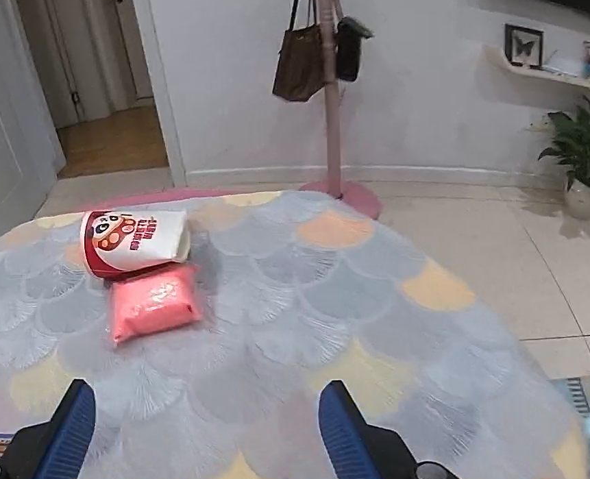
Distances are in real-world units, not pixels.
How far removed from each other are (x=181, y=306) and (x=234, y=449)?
0.308 ft

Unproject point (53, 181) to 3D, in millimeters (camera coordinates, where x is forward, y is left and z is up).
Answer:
(2098, 1342, 360)

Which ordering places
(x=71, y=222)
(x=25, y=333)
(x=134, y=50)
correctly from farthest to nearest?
(x=134, y=50) → (x=71, y=222) → (x=25, y=333)

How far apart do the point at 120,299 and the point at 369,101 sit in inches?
63.12

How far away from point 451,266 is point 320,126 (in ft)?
2.56

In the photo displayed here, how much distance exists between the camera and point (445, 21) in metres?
1.45

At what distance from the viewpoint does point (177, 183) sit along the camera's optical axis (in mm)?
1928

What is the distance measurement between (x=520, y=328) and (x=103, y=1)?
10.755 ft

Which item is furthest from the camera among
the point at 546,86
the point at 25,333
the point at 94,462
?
the point at 546,86

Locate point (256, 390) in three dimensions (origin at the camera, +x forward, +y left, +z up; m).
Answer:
(0.222, 0.020, -0.083)

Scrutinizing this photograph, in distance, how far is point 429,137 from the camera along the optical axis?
69.02 inches

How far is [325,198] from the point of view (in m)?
0.37

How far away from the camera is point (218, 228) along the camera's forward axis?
339mm

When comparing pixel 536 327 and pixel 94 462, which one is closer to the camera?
pixel 94 462

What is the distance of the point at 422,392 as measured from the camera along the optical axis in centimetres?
21.6

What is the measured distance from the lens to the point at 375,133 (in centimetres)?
175.8

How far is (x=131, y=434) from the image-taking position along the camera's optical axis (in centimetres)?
20.0

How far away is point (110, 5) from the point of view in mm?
2674

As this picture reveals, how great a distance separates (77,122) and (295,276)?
3304 millimetres

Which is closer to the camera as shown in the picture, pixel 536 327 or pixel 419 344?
pixel 419 344

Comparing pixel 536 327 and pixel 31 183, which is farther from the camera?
pixel 31 183

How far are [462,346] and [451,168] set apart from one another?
5.738 feet

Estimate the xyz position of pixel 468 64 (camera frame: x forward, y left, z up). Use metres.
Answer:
(1.545, -0.744, 0.729)
